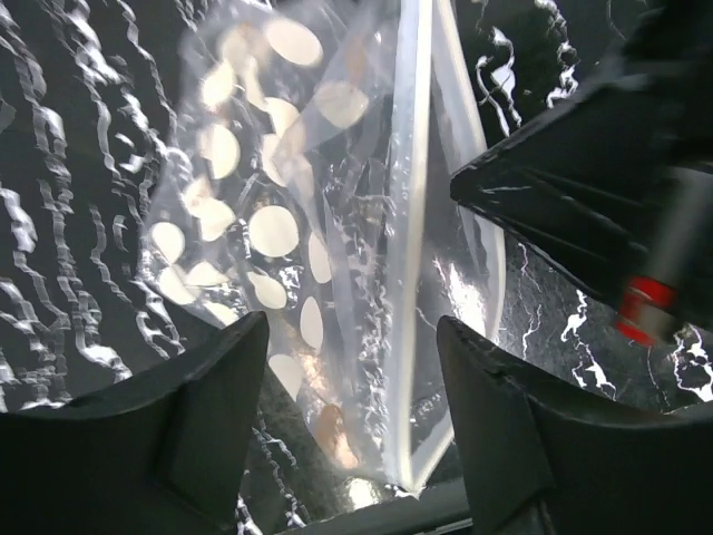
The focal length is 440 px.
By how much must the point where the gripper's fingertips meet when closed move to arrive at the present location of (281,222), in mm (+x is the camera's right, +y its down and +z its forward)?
(-54, -55, 166)

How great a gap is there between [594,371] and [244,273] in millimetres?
256

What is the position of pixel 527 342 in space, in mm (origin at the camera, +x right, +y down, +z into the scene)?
(118, 49, 301)

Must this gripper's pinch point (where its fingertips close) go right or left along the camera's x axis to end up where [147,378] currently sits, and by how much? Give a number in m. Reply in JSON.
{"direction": "left", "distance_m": 0.041}

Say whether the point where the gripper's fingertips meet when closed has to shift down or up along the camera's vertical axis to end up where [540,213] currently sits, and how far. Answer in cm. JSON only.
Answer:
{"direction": "up", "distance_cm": 3.9}

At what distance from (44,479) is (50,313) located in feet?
1.187

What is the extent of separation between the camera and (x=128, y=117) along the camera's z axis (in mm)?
335

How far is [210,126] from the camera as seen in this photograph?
0.327m

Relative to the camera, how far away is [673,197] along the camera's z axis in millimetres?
95

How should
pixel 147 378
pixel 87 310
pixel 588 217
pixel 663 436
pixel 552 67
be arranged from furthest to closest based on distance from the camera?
pixel 87 310
pixel 552 67
pixel 588 217
pixel 147 378
pixel 663 436

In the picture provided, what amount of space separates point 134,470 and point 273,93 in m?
0.303

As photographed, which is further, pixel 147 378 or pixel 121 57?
pixel 121 57

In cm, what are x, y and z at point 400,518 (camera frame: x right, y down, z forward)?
(3.1, 17.9, 31.2)

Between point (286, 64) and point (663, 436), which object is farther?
point (286, 64)

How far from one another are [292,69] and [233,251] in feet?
0.460

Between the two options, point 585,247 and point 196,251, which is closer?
point 585,247

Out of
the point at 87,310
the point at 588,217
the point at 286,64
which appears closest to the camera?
the point at 588,217

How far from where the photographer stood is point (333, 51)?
31.1 centimetres

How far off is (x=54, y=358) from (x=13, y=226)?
11.1 cm

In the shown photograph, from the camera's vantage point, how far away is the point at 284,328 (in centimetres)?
31.6

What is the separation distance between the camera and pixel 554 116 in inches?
5.00

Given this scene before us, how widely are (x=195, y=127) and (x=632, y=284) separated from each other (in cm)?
31.3

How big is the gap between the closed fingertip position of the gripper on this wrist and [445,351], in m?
0.032

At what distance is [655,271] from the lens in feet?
0.339

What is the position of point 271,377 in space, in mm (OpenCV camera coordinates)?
(-65, 79, 323)

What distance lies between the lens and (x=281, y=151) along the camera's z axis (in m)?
0.316

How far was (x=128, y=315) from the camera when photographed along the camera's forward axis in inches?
13.23
